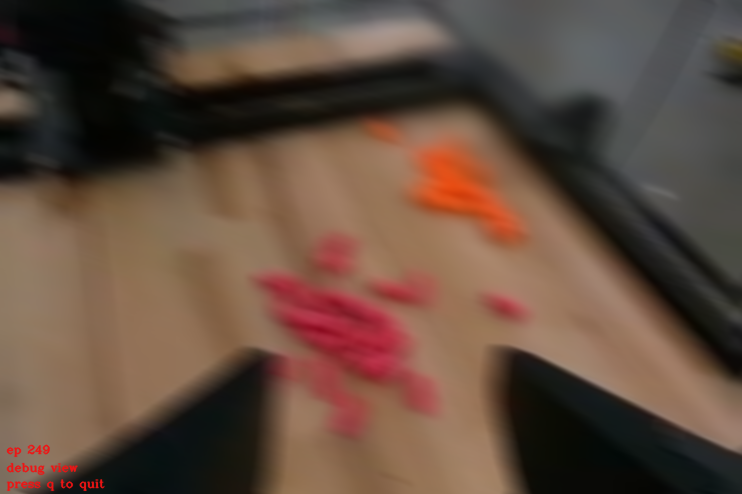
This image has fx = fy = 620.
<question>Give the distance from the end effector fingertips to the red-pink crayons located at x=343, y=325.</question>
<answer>Approximately 31 cm.</answer>
